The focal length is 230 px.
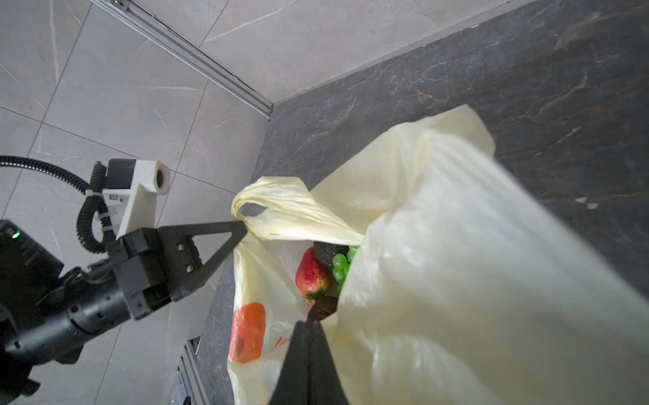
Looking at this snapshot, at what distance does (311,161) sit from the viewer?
18.70 inches

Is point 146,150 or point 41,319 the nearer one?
point 41,319

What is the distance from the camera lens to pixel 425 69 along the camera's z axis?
0.33m

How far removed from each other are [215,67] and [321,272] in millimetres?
612

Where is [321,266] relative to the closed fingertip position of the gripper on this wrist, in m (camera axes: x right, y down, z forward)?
(0.016, 0.035, 0.231)

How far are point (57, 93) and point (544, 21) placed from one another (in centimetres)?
80.8

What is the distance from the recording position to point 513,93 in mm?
241

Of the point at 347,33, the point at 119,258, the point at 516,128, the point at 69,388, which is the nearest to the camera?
the point at 119,258

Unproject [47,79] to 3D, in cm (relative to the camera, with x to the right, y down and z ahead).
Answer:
(-53.5, -23.7, 46.2)

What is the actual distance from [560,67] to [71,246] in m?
0.86

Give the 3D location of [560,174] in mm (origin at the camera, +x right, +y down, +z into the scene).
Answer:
(219, -23, 199)

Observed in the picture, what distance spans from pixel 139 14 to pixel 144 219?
0.56 metres

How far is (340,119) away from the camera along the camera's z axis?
44.0 centimetres

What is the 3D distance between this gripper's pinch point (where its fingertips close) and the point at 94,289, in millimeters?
214

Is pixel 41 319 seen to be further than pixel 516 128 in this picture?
No

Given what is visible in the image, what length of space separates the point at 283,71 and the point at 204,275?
0.51 metres

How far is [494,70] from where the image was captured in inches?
10.29

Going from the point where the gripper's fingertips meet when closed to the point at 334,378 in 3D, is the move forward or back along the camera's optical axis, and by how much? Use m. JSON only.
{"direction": "back", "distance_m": 0.031}

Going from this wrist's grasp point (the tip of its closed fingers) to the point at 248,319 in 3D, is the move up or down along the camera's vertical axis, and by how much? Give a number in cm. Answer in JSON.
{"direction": "down", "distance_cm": 5.7}

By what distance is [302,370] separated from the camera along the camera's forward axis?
6.7 centimetres

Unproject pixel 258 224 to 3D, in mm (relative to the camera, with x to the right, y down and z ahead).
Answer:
(-57, 23, 247)

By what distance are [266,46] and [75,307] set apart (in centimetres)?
52.4

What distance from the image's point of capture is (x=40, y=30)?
0.45 metres

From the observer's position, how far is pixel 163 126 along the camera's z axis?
1.954ft

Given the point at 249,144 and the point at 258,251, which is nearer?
the point at 258,251

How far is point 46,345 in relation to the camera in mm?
189

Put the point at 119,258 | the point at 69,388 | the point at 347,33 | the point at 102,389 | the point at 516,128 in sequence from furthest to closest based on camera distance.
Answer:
the point at 102,389 > the point at 69,388 > the point at 347,33 > the point at 516,128 > the point at 119,258
